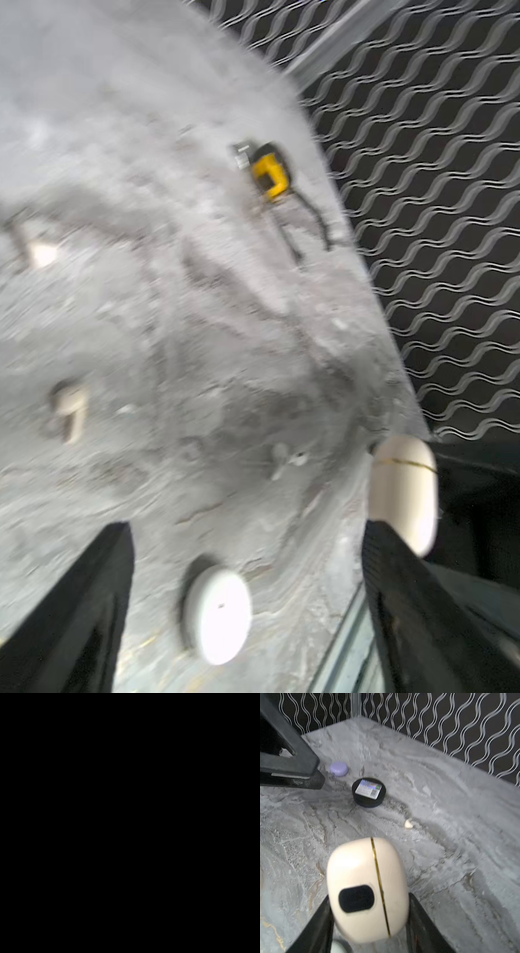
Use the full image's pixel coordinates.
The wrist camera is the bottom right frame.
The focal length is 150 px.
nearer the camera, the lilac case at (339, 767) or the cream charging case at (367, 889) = The cream charging case.
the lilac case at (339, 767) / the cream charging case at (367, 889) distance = 37.4cm.
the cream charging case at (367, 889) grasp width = 4.2cm.
